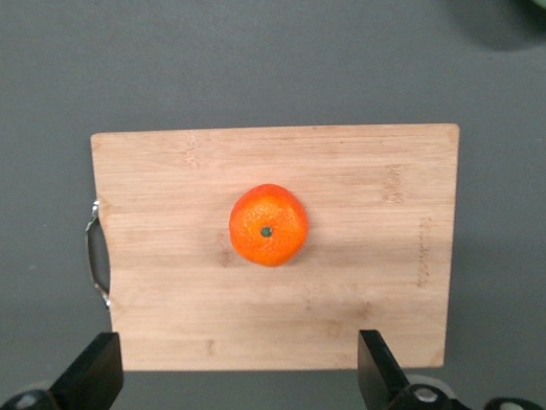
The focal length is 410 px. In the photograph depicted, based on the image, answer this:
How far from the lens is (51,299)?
40.6 cm

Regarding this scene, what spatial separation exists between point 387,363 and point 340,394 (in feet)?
1.115

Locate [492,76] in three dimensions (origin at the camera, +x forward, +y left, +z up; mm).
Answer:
(364, -196, 115)

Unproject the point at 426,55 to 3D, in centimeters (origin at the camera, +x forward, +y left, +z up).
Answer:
(36.1, -13.6, 13.3)

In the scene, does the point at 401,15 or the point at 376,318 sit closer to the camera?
the point at 401,15

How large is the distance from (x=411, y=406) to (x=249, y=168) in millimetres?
285

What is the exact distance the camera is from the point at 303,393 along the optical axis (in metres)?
0.426

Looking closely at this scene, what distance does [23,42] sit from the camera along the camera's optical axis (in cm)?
35.9

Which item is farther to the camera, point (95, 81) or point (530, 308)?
point (530, 308)

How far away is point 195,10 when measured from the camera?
0.354 m

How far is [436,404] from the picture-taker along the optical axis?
0.333 ft

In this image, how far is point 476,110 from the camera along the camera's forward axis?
0.370 meters

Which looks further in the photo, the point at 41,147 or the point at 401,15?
the point at 41,147

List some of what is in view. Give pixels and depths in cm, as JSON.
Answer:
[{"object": "orange", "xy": [268, 225], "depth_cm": 32.4}, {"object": "board", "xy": [180, 283], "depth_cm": 39.0}, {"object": "robot bases", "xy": [84, 392], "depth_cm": 11.9}]

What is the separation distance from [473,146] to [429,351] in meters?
0.204

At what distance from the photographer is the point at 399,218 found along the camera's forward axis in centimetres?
37.6

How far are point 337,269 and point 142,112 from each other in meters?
0.233

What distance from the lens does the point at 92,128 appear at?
0.374 metres
